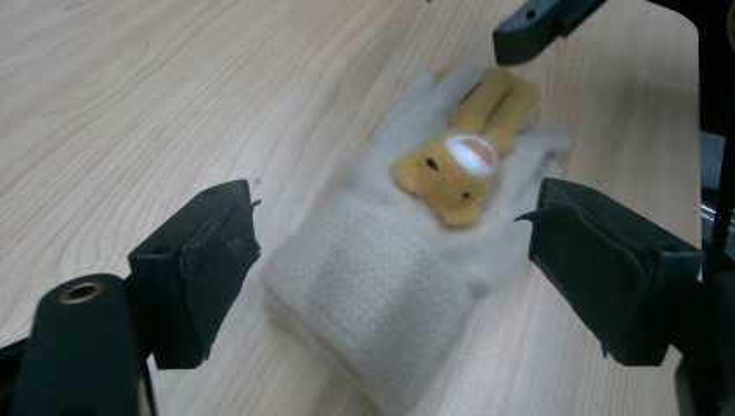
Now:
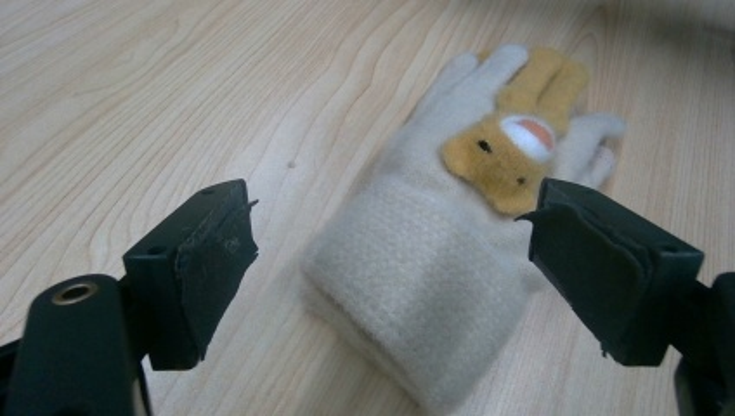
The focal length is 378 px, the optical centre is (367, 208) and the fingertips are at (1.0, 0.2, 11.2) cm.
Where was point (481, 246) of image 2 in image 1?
[429, 256]
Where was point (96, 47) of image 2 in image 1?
[65, 67]
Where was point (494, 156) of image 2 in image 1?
[440, 173]
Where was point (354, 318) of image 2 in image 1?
[311, 326]
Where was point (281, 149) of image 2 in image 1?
[249, 166]
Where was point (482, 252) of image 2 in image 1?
[430, 262]
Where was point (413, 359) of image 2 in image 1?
[365, 363]
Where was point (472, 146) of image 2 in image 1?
[421, 164]
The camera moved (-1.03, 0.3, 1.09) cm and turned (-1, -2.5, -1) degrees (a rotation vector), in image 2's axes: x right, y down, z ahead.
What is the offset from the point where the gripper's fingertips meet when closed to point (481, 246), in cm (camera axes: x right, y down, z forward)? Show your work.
Match in image 1: (429, 256)
Lens distortion: small
With the camera's turn undone = (429, 256) rotated by (1, 2.5, 1) degrees = (445, 251)
Parallax in x = 445 - 481 = -36 px
Pixels from centre = 445 - 367 = 78 px
Depth = (focal length * move right - pixels from centre * move ahead) / parallax = (378 * (-1.03) - 78 * 1.09) / (-36) = (-389.34 - 85.02) / (-36) = -474.36 / (-36) = 13.2 cm
Right of the camera = (x - centre x) * depth / focal length = (481 - 367) * 13.2 / 378 = 4.0 cm
Down from the camera = (y - centre y) * depth / focal length = (246 - 208) * 13.2 / 378 = 1.3 cm
Offset = (right, down, depth) - fingertips = (4.0, 1.3, 13.2) - (1.0, 0.2, 11.2) = (3.0, 1.1, 2.0) cm
Between the fingers? no
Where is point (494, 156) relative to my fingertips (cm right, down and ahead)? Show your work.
Match in image 1: (440, 173)
Lens distortion: small
With the camera's turn undone = (440, 173) rotated by (1, 2.5, 1) degrees = (458, 167)
Parallax in x = 458 - 494 = -36 px
Pixels from centre = 458 - 367 = 91 px
Depth = (focal length * move right - pixels from centre * move ahead) / parallax = (378 * (-1.03) - 91 * 1.09) / (-36) = (-389.34 - 99.19) / (-36) = -488.53 / (-36) = 13.6 cm
Right of the camera = (x - centre x) * depth / focal length = (494 - 367) * 13.6 / 378 = 4.6 cm
Down from the camera = (y - centre y) * depth / focal length = (156 - 208) * 13.6 / 378 = -1.9 cm
Offset = (right, down, depth) - fingertips = (4.6, -1.9, 13.6) - (1.0, 0.2, 11.2) = (3.6, -2.1, 2.4) cm
Between the fingers? no
